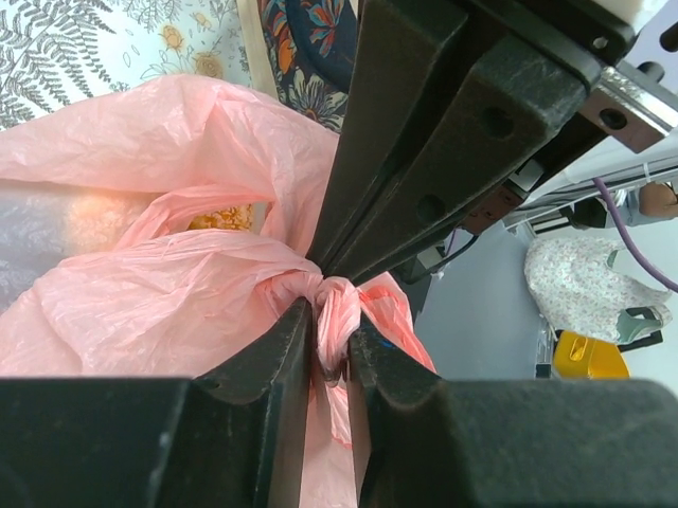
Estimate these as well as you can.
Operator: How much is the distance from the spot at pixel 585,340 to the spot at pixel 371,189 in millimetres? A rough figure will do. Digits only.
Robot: 1429
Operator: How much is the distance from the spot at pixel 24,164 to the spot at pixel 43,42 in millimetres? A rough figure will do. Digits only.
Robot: 151
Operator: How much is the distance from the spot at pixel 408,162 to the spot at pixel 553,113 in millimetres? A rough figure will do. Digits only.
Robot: 43
